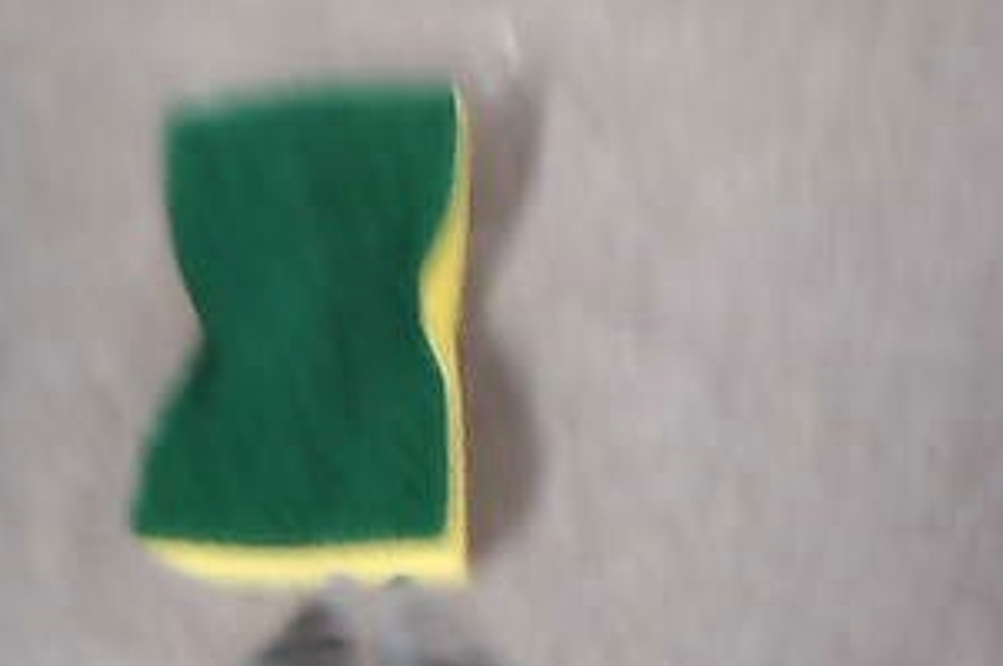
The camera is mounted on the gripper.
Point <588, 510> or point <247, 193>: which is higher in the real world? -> point <247, 193>
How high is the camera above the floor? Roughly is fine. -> approx. 0.30 m
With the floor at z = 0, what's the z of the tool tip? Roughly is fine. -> approx. 0.17 m
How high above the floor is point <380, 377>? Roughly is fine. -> approx. 0.03 m
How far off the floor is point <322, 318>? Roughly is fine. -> approx. 0.03 m
